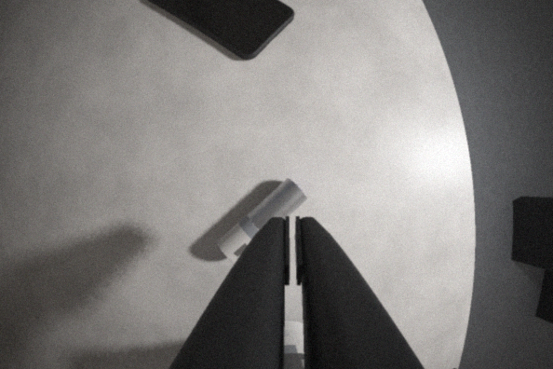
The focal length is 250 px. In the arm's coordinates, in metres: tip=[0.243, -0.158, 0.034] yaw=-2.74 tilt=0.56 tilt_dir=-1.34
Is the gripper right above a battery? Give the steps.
Battery: pixel (255, 219)
Going straight down, the gripper lands at: (281, 213)
Gap right in the image ≈ -0.017 m
Gap up in the image ≈ -0.005 m
Image right, in the arm's axes = (cos(yaw), sin(yaw)) = (cos(-2.74), sin(-2.74)) = (-0.920, -0.391)
Image up, in the arm's axes = (-sin(yaw), cos(yaw)) = (0.391, -0.920)
Move = gap right · image right + gap up · image up = -0.017 · (-0.920, -0.391) + (-0.005) · (0.391, -0.920) = (0.014, 0.011) m
New position = tip + move = (0.243, -0.158) + (0.014, 0.011) = (0.257, -0.147) m
Length of the move = √(0.014² + 0.011²) = 0.018 m
Lined up (within 0.02 m)? 0.018 < 0.02, so yes
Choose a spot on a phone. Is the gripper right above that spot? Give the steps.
Phone: pixel (222, 6)
Going straight down, the gripper lands at: (281, 213)
Gap right in the image ≈ -0.051 m
Gap up in the image ≈ 0.174 m
Image right, in the arm's axes = (cos(yaw), sin(yaw)) = (cos(-2.74), sin(-2.74)) = (-0.920, -0.391)
Image up, in the arm's axes = (-sin(yaw), cos(yaw)) = (0.391, -0.920)
Move = gap right · image right + gap up · image up = -0.051 · (-0.920, -0.391) + 0.174 · (0.391, -0.920) = (0.115, -0.140) m
New position = tip + move = (0.243, -0.158) + (0.115, -0.140) = (0.358, -0.298) m
Length of the move = √(0.115² + (-0.140)²) = 0.181 m
Lined up (within 0.02 m)? 0.181 ≥ 0.02, so no
